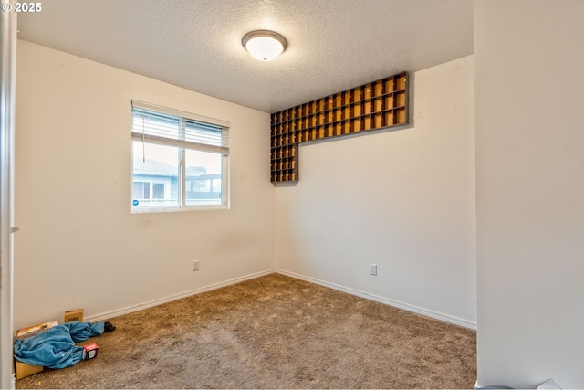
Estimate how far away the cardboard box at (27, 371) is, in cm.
175.9
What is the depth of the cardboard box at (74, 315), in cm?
234.2
